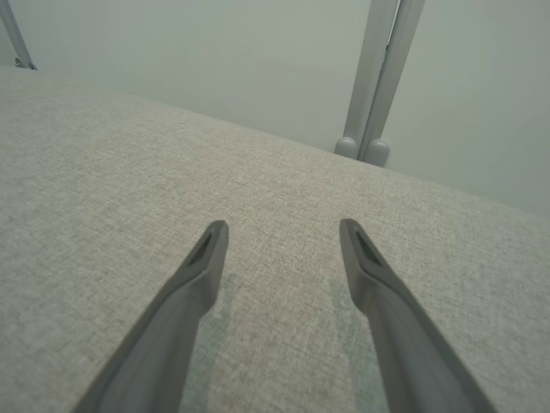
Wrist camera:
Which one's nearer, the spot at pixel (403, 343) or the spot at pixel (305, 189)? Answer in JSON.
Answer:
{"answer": "spot at pixel (403, 343)"}
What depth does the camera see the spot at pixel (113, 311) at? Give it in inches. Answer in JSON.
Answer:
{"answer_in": 4.0}
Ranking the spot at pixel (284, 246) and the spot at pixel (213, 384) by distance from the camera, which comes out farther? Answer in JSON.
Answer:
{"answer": "spot at pixel (284, 246)"}
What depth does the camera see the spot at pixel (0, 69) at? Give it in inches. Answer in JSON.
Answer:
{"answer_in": 13.7}
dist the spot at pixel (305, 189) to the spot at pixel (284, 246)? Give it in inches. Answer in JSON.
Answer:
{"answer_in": 2.1}
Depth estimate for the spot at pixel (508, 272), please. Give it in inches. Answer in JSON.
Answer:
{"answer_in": 5.2}
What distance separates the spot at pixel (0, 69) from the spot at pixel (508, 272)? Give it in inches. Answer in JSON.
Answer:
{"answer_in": 21.9}
